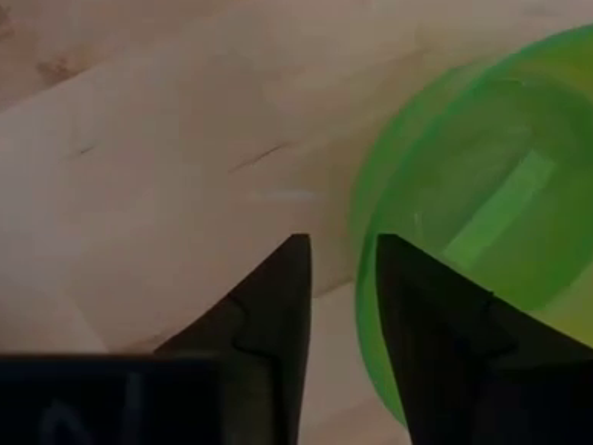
**Question:** What distance is the green bowl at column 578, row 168 from the robot's fingertips? Answer in a sentence.
**Answer:** It measures 9.4 cm.

